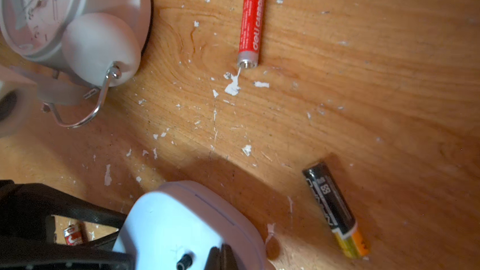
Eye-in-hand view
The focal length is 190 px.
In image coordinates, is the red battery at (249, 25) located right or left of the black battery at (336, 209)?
Left.

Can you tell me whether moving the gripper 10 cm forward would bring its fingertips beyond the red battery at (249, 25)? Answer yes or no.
Yes.

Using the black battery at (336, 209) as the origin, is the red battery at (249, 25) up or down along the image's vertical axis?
Up.

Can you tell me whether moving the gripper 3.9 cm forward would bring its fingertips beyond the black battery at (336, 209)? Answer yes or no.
Yes.

